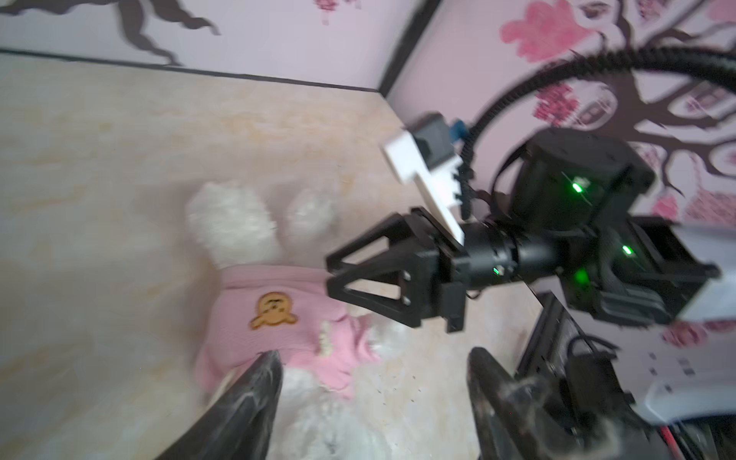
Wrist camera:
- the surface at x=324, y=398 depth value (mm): 195
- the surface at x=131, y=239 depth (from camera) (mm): 275
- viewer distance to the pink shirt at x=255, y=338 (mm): 214
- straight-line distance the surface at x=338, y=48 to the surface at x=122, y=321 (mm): 655
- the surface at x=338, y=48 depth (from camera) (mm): 648
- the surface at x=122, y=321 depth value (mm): 238
